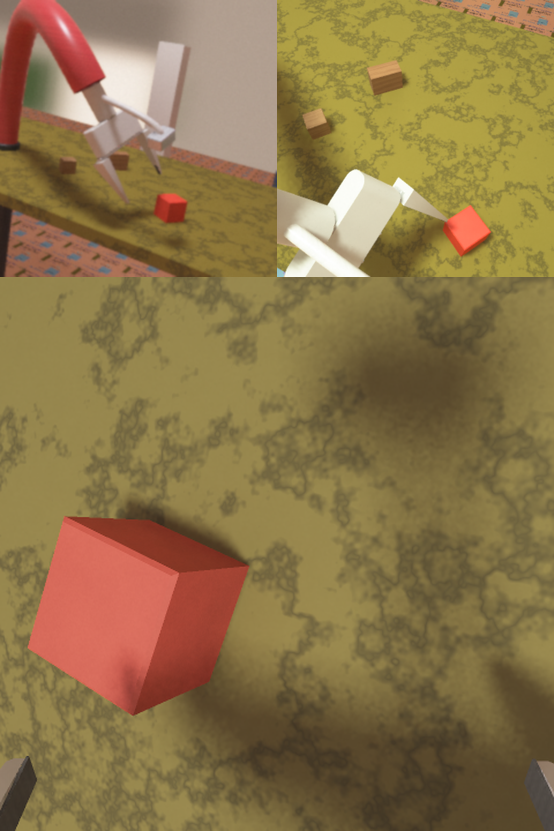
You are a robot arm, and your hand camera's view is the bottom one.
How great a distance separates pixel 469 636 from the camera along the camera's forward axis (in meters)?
0.177

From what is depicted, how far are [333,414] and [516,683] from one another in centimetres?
10.6

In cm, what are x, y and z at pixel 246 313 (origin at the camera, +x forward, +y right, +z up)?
(20.6, -1.1, 8.9)

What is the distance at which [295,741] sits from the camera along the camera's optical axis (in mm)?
202

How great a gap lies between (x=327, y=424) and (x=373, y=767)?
12.0 centimetres

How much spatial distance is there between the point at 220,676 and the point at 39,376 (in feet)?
0.515

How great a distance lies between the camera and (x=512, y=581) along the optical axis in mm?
171

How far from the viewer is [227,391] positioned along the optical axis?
0.690ft

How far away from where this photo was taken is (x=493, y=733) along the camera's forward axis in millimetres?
174

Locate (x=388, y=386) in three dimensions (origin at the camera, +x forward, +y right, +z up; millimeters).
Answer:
(185, 37, 56)

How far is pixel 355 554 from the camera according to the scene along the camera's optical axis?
0.191 m

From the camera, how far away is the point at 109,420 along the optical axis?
234mm

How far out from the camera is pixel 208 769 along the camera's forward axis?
0.716 feet

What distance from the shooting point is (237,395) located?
20.8cm

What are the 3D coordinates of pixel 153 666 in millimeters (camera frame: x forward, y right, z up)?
(173, -39, -35)
